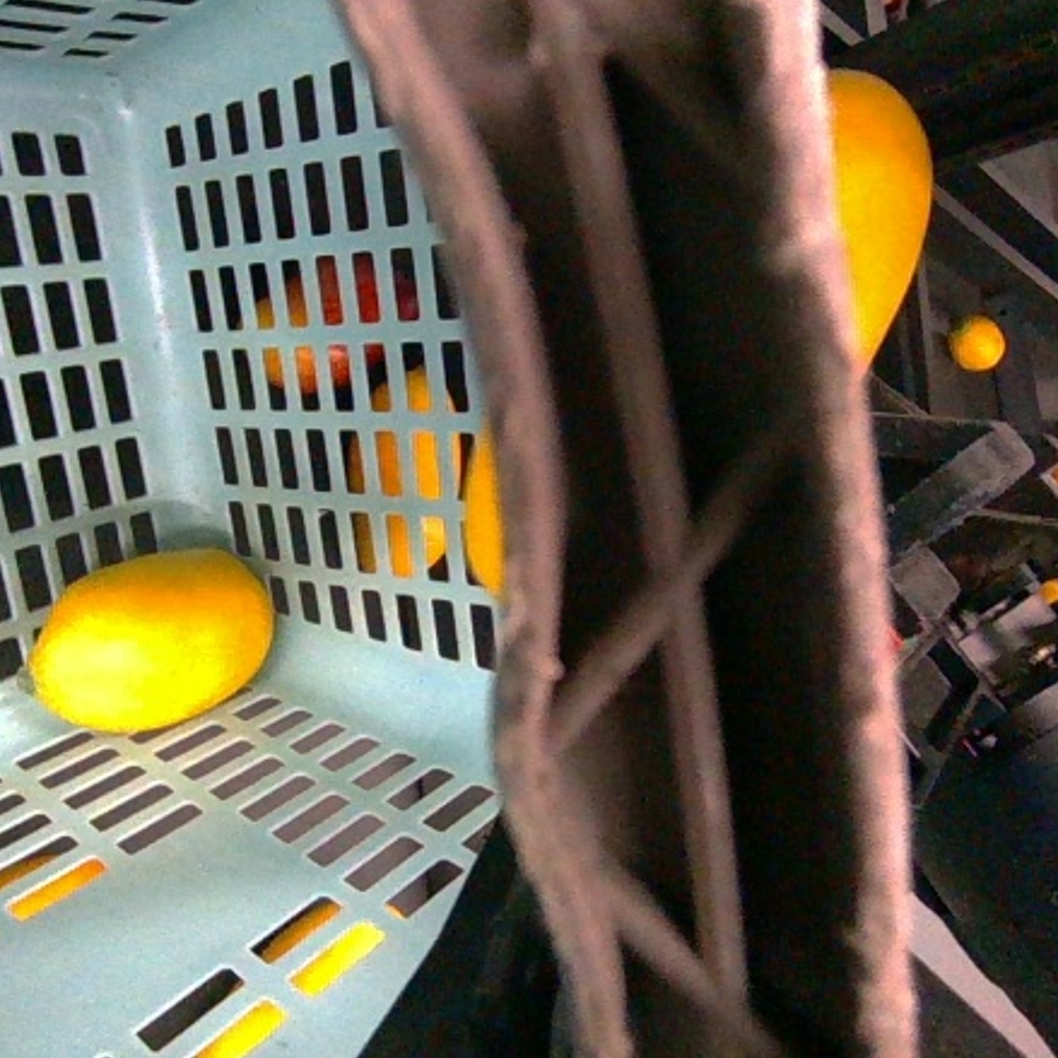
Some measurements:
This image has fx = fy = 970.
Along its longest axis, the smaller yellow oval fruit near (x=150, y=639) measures 7.6cm.
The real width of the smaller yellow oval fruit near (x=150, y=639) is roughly 5.3cm.
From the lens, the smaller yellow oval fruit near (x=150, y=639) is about 29.4cm away.
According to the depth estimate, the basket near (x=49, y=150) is 29.5cm from the camera.
